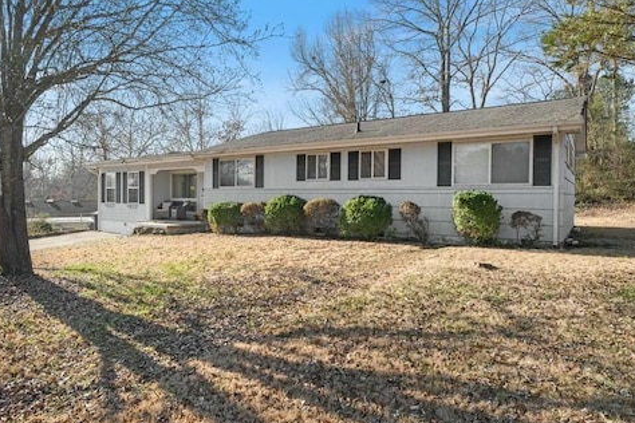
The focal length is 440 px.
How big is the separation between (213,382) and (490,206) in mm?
8397

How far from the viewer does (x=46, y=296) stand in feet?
22.0

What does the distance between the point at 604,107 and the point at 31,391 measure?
29848 mm

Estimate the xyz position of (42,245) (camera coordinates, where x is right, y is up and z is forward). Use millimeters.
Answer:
(-9631, -1193, 14838)

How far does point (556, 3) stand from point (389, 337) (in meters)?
23.3

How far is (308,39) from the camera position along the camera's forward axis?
29180 mm

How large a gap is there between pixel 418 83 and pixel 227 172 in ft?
54.0

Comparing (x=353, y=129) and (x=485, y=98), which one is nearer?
(x=353, y=129)

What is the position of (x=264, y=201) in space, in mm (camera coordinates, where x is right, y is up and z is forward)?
(-1791, 341, 14671)

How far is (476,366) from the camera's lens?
4.01m

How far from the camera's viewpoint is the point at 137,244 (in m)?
13.0

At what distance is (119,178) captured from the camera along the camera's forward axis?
751 inches

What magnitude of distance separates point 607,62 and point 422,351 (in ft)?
23.6

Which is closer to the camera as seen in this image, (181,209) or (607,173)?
(181,209)

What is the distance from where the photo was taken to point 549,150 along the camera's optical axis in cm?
1037

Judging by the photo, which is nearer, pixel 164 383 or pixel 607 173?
pixel 164 383

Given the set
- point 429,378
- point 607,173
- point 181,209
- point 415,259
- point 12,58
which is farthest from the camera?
point 607,173

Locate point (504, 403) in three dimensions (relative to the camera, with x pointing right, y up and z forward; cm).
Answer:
(137, -141, 339)

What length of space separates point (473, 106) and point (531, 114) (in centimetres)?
1685

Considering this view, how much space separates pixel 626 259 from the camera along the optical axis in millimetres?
8857

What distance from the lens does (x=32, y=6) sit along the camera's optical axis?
671cm

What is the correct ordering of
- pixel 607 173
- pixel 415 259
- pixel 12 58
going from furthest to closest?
pixel 607 173, pixel 415 259, pixel 12 58

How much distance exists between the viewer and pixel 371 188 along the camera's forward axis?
12.8 meters
